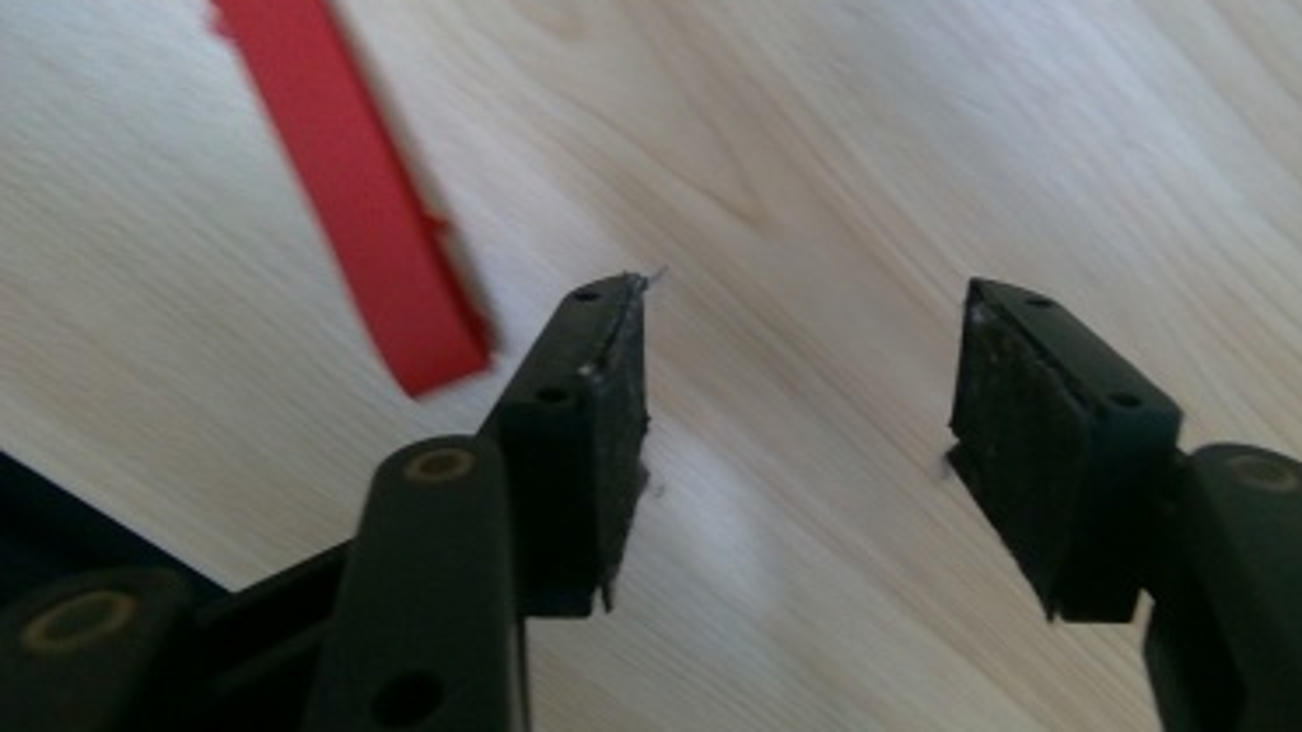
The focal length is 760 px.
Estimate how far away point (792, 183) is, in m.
0.149
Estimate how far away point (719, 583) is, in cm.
17.0
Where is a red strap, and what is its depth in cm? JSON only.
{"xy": [428, 330], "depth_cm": 14.3}
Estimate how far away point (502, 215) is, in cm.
14.5
